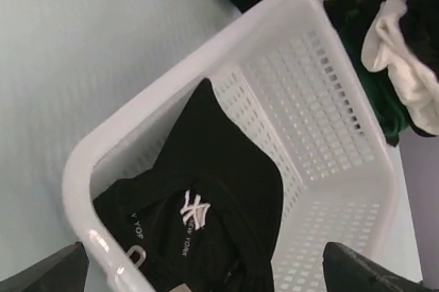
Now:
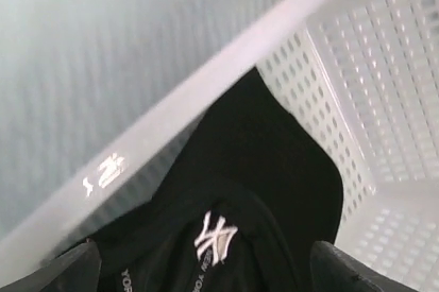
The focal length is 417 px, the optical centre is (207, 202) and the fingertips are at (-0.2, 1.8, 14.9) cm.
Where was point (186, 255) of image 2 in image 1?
[175, 220]
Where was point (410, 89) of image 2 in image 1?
[316, 105]
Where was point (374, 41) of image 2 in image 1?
[286, 73]
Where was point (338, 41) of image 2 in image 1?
[262, 76]
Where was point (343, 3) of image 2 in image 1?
[260, 49]
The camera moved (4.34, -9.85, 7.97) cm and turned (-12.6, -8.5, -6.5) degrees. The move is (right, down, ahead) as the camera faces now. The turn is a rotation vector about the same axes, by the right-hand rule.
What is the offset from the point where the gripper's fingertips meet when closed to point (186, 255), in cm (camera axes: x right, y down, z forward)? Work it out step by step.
Same point in image 1: (175, 220)
Lens distortion: small
With the camera's turn undone = (175, 220) rotated by (12.6, 8.5, 6.5) degrees = (241, 127)
Parallax in y = 127 − 255 = -128 px
Pixels from centre = 127 − 202 = -75 px
Depth = (focal length × move down − pixels from centre × move ahead) / parallax = (417 × (-9.85) − (-75) × 7.97) / (-128) = (-4107.45 − (-597.75)) / (-128) = -3509.7 / (-128) = 27.4 cm
Right of the camera = (x − centre x) × depth / focal length = (186 − 207) × 27.4 / 417 = -1.4 cm
Down from the camera = (y − centre y) × depth / focal length = (255 − 202) × 27.4 / 417 = 3.5 cm
From the fingertips = (right, down, depth) − fingertips = (-1.4, 3.5, 27.4) − (-0.2, 1.8, 14.9) = (-1.2, 1.7, 12.5) cm
Would closing now pinch that exact spot? no
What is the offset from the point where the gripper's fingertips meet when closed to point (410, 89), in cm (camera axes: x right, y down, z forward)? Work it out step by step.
Same point in image 1: (316, 105)
Lens distortion: small
With the camera's turn undone = (316, 105) rotated by (12.6, 8.5, 6.5) degrees = (415, 12)
Parallax in y = 12 − 89 = -77 px
Pixels from centre = 12 − 202 = -190 px
Depth = (focal length × move down − pixels from centre × move ahead) / parallax = (417 × (-9.85) − (-190) × 7.97) / (-77) = (-4107.45 − (-1514.3)) / (-77) = -2593.15 / (-77) = 33.7 cm
Right of the camera ≈ 16.6 cm
Down from the camera ≈ -9.3 cm
From the fingertips = (right, down, depth) − fingertips = (16.6, -9.3, 33.7) − (-0.2, 1.8, 14.9) = (16.8, -11.1, 18.8) cm
Would closing now pinch that exact spot? no
